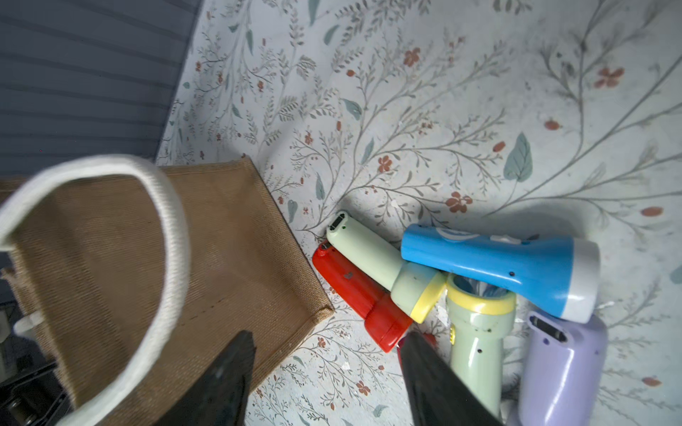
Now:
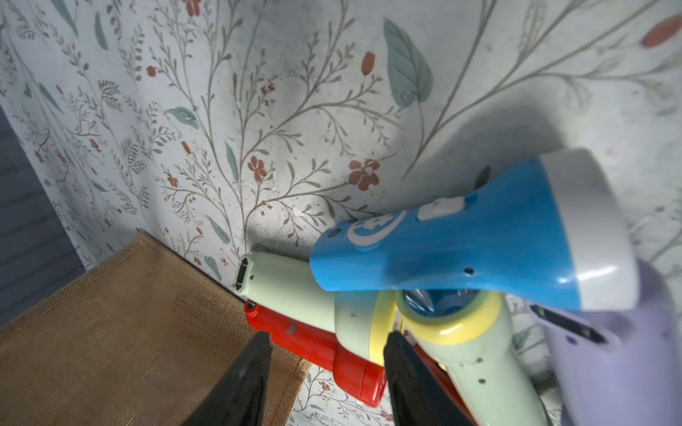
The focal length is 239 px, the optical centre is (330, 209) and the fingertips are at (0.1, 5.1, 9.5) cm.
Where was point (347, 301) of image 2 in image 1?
[412, 269]
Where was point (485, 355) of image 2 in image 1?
[494, 328]
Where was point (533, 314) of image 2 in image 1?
[528, 324]
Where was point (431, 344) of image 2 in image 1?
[464, 309]
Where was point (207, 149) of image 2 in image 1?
[354, 135]
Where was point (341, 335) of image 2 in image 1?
[396, 290]
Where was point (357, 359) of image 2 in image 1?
[393, 314]
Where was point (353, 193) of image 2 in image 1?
[443, 210]
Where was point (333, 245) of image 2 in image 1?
[425, 231]
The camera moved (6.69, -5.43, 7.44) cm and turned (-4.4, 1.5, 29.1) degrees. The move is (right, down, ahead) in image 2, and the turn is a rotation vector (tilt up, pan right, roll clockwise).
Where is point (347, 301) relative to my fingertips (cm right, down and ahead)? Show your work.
Same point in image 1: (412, 269)
Lens distortion: small
Without the rotation = (412, 269) rotated by (4.4, -1.5, -29.1) degrees = (418, 205)
Disparity in y = 205 − 301 = -96 px
Pixels from centre = 205 − 209 = -4 px
Depth = (focal length × move down − pixels from centre × move ahead) / disparity = (239 × (-5.43) − (-4) × 7.44) / (-96) = (-1297.77 − (-29.76)) / (-96) = -1268.01 / (-96) = 13.2 cm
Right of the camera ≈ 0.9 cm
Down from the camera ≈ 4.7 cm
Offset = (right, down, depth) − fingertips = (0.9, 4.7, 13.2) − (0.1, 5.1, 9.5) = (0.8, -0.4, 3.7) cm
Between the fingers? no
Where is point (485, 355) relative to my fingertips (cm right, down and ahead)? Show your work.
Same point in image 1: (494, 328)
Lens distortion: small
Without the rotation = (494, 328) rotated by (4.4, -1.5, -29.1) degrees = (513, 217)
Disparity in y = 217 − 355 = -138 px
Pixels from centre = 217 − 209 = 8 px
Depth = (focal length × move down − pixels from centre × move ahead) / disparity = (239 × (-5.43) − 8 × 7.44) / (-138) = (-1297.77 − 59.52) / (-138) = -1357.29 / (-138) = 9.8 cm
Right of the camera ≈ 6.4 cm
Down from the camera ≈ 5.6 cm
Offset = (right, down, depth) − fingertips = (6.4, 5.6, 9.8) − (0.1, 5.1, 9.5) = (6.3, 0.5, 0.3) cm
Between the fingers? no
